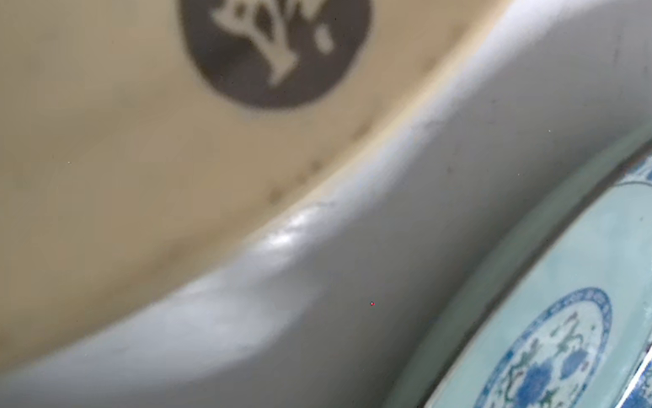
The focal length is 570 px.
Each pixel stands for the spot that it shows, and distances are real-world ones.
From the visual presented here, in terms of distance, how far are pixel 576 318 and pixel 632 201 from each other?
31 millimetres

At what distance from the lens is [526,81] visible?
3.42 inches

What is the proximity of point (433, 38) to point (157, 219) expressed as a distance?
1.17 inches

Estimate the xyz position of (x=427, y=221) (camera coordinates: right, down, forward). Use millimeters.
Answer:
(17, 2, 91)

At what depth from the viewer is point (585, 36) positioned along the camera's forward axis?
8.9cm

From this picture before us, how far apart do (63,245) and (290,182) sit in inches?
0.72

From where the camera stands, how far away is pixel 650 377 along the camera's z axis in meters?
0.170

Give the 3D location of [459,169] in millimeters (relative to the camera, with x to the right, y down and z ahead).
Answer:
(21, -5, 88)

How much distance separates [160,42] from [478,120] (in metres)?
0.052

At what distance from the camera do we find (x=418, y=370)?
0.291ft

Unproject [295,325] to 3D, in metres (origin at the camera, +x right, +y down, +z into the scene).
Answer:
(-0.004, 0.016, 0.085)

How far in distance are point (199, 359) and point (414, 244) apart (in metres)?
0.036

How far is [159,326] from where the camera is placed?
7.2 centimetres

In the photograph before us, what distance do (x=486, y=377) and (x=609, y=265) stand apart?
41mm

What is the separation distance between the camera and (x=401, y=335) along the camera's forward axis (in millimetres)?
100

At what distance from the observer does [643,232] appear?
13.2cm

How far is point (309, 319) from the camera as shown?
0.283ft

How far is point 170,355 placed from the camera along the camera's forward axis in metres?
0.075
